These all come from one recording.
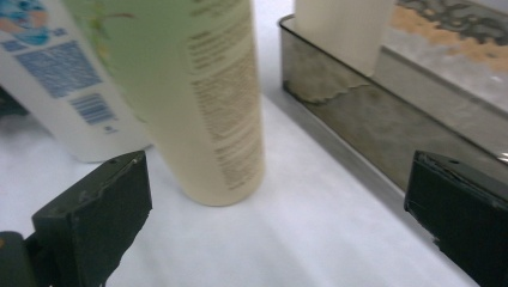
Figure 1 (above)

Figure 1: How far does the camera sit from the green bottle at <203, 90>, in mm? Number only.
120
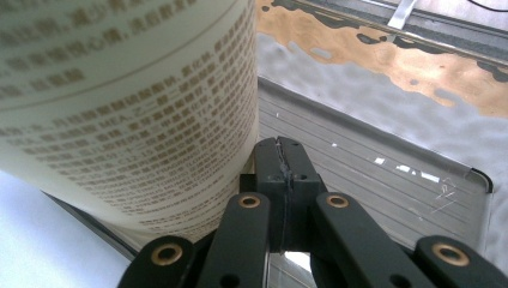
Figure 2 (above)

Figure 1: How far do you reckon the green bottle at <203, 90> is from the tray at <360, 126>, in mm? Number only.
142
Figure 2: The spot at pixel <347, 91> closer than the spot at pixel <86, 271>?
No
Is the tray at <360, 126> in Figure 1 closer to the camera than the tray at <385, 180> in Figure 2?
No
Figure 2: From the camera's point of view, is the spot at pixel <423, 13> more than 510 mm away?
Yes
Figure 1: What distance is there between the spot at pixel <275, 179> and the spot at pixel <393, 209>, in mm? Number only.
96
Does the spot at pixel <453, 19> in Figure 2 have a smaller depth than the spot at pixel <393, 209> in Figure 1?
No
